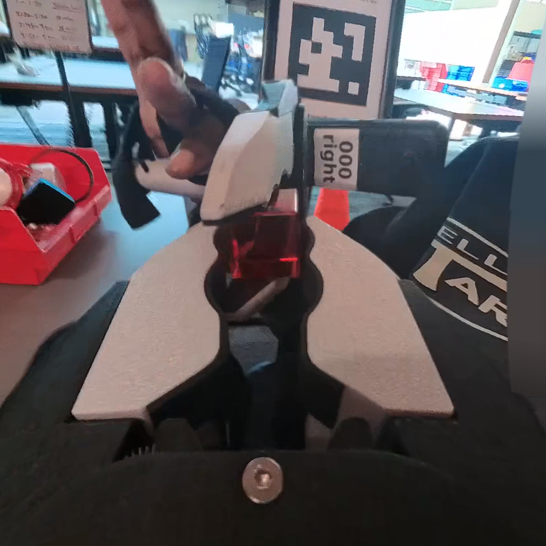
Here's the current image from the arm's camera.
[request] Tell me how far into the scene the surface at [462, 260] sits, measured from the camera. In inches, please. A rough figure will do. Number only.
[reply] 11
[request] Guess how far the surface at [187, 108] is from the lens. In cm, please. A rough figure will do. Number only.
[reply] 16
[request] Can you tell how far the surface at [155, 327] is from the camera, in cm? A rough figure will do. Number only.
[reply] 8
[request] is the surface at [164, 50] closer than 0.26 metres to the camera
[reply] yep
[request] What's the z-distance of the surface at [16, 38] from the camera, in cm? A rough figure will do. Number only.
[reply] 107
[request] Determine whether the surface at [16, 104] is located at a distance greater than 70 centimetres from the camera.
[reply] yep
